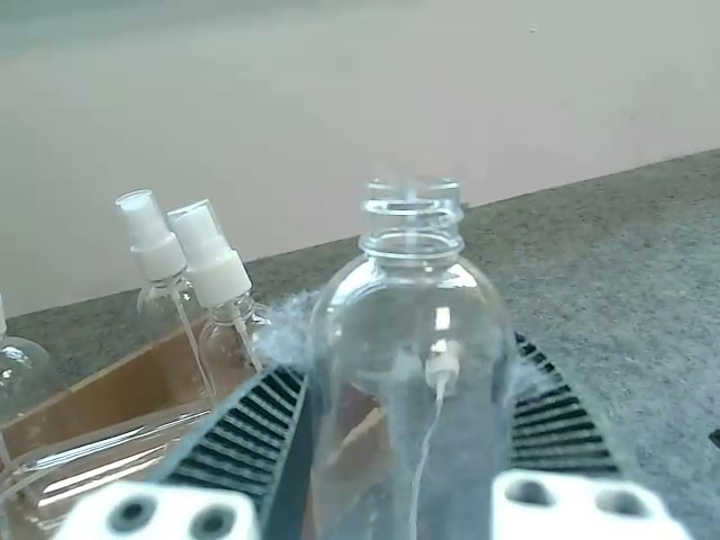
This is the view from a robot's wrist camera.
Query: Work out how far pixel (37,124) is from the camera's viewpoint.
Result: 38.8 cm
Query: What distance separates the cardboard box at (91,398) from the camera?
Result: 28.6 cm
Query: What depth does the camera see pixel (708,449) at?
Result: 24.1 cm
Query: From the camera, how far is pixel (177,252)?
Result: 24.3 cm
Query: Of pixel (511,254) and pixel (657,132), which lies nearer to the camera?
Result: Pixel (511,254)
Query: Please report the distance between the lens and pixel (62,174).
Result: 40.7 cm
Query: From where this photo was taken, how far away is pixel (579,101)?
Result: 49.1 cm
